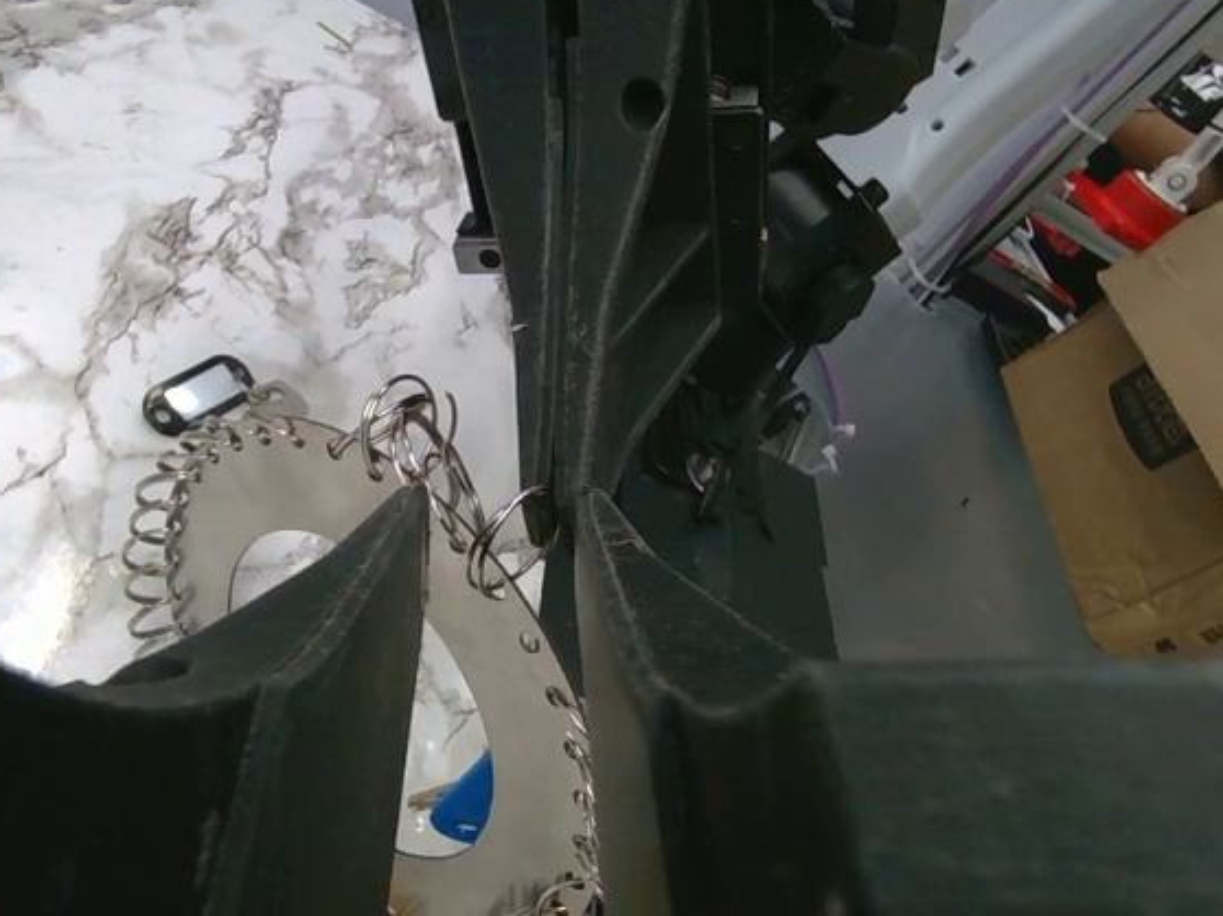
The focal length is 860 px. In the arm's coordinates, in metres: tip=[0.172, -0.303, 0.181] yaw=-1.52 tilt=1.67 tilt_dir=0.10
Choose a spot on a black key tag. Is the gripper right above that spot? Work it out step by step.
Black key tag: pixel (211, 388)
Spot straight below the gripper: (458, 566)
Error right in the image ≈ -0.059 m
Error up in the image ≈ 0.155 m
Image right, in the arm's axes = (cos(yaw), sin(yaw)) = (cos(-1.52), sin(-1.52)) = (0.051, -0.999)
Image up, in the arm's axes = (-sin(yaw), cos(yaw)) = (0.999, 0.051)
Move = error right × image right + error up × image up = -0.059 × (0.051, -0.999) + 0.155 × (0.999, 0.051) = (0.152, 0.067) m
New position = tip + move = (0.172, -0.303) + (0.152, 0.067) = (0.324, -0.236) m
Length of the move = √(0.152² + 0.067²) = 0.166 m
Lined up (within 0.02 m)? 0.166 ≥ 0.02, so no
